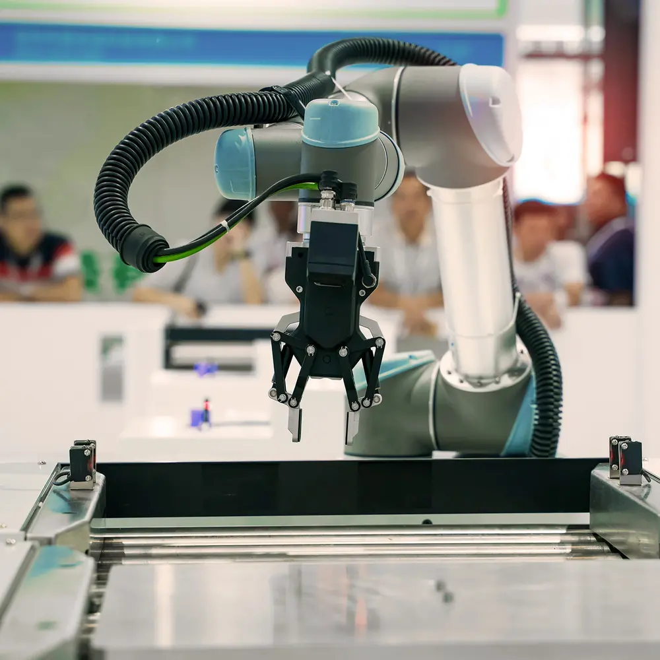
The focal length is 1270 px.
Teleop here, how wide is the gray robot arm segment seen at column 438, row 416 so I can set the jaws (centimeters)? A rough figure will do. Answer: About 13 centimeters across.
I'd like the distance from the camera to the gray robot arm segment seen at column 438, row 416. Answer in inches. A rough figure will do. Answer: The gray robot arm segment seen at column 438, row 416 sits about 69 inches away.
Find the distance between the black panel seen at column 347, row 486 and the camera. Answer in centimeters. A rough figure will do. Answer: 153 centimeters or so.
